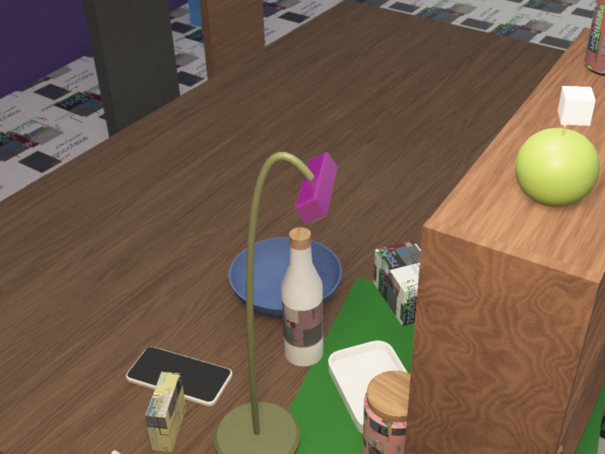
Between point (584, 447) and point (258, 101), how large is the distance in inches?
44.40

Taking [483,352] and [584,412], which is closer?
[483,352]

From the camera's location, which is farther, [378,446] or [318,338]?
[318,338]

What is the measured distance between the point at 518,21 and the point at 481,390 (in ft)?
11.07

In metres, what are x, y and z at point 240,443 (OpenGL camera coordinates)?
(-0.084, -0.293, -1.082)

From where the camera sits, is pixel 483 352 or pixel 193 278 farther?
pixel 193 278

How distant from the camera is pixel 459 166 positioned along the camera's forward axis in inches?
65.08

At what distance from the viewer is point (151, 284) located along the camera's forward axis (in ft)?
4.53

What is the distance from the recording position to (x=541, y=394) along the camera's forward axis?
2.442 feet

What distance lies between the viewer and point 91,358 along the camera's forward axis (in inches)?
48.94

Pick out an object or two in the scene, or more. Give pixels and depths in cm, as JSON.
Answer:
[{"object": "phone", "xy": [193, 371], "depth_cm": 120.4}, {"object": "jar", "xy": [386, 413], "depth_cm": 95.4}]

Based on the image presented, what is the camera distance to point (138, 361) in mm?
1224

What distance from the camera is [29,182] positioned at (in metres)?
2.82

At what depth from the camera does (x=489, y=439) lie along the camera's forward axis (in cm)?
81.6

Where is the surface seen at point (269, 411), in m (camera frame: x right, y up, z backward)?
(-0.046, -0.259, -1.126)

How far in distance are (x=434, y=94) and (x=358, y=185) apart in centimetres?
43.1

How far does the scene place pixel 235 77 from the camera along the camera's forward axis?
6.588ft

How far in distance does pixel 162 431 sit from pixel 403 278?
1.445 feet
